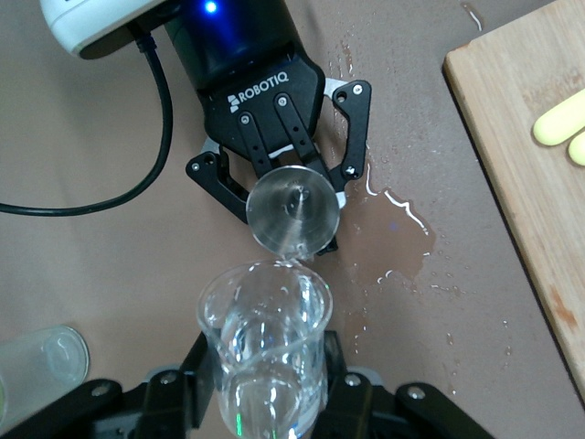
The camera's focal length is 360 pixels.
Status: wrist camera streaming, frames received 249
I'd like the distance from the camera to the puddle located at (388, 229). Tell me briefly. Roughly 29 centimetres from the viewpoint.
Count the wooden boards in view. Just one
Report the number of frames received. The number of frames received is 249.
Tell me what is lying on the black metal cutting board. The cutting board is actually light wood, and something yellow-green is lying on it.
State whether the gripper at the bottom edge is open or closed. It is closed around a clear glass.
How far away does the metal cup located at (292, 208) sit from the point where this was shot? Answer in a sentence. I'd estimate 18 centimetres.
